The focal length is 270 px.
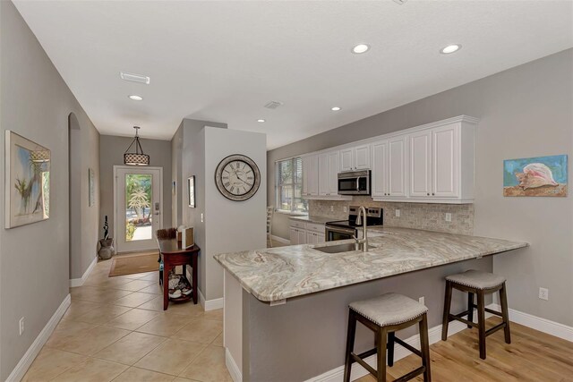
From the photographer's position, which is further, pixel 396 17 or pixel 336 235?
pixel 336 235

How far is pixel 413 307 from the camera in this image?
1.86 metres

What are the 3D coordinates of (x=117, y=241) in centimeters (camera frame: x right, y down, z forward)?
(-400, 119, 647)

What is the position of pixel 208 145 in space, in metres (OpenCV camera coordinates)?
(-0.98, -0.57, 3.41)

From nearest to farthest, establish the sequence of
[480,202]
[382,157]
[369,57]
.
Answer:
[369,57] → [480,202] → [382,157]

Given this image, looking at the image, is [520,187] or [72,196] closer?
[520,187]

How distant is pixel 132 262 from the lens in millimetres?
5617

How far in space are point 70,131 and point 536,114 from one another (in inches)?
237

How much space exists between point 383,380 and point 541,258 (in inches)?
89.6

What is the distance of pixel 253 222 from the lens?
147 inches

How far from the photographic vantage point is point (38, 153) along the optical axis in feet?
7.85

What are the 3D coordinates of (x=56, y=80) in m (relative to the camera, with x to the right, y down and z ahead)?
(-2.48, -1.20, 2.95)

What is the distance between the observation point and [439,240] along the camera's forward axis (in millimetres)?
2930

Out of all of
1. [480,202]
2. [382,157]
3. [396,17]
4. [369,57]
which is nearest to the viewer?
[396,17]

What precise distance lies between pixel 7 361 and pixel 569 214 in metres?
4.72

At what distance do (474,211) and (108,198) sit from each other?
713cm

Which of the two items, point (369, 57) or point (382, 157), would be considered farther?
point (382, 157)

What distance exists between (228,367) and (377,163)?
127 inches

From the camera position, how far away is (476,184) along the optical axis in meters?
3.22

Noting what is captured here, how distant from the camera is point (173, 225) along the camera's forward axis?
677cm

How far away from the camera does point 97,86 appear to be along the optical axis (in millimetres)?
3326

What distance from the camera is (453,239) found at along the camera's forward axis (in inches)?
118

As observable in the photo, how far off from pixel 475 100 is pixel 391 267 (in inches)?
102
